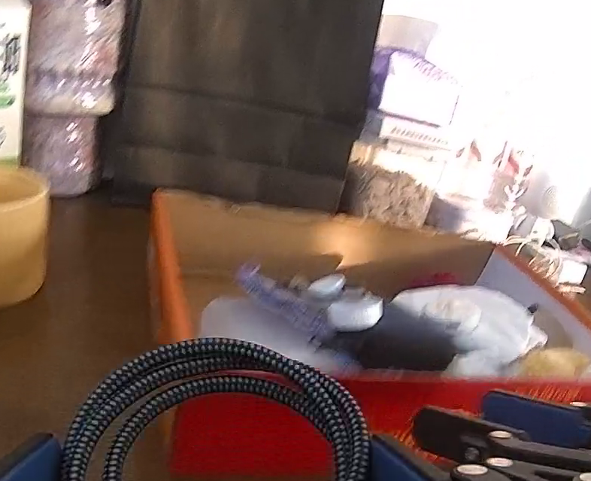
Between pixel (540, 172) and pixel (156, 63), the one that lies farther from the camera is pixel (540, 172).
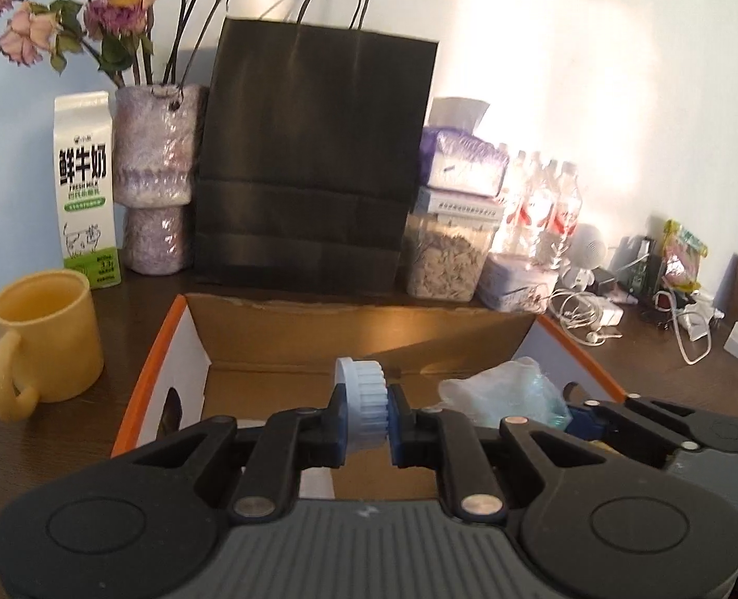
Between pixel (233, 220) and pixel (649, 446), the one that lies farther from the camera is pixel (233, 220).
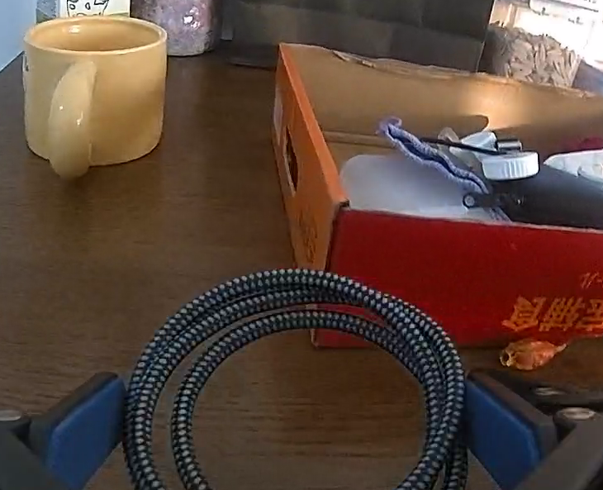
Between pixel (361, 145) and pixel (551, 248), the one that lies farther from the camera is pixel (361, 145).
